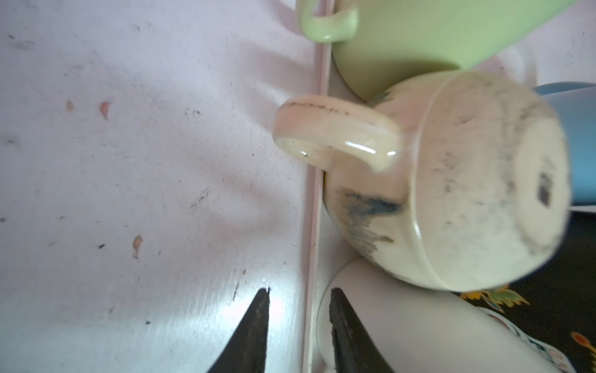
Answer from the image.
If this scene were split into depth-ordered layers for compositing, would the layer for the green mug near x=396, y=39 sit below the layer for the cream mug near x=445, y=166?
yes
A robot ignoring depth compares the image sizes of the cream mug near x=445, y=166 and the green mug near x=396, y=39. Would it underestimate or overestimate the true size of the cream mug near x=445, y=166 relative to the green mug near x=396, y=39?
overestimate
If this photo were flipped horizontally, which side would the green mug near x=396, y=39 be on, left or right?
left
